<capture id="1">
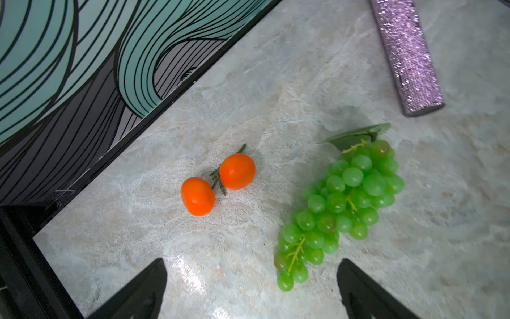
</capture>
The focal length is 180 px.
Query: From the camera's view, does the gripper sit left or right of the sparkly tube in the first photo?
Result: left
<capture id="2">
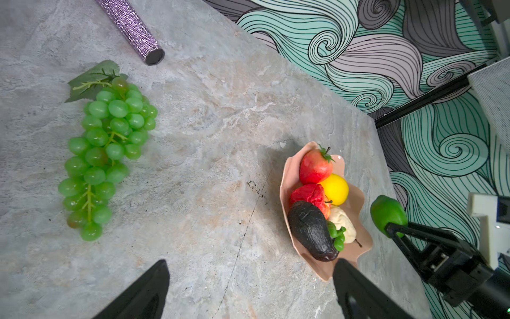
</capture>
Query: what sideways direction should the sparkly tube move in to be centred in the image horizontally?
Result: right
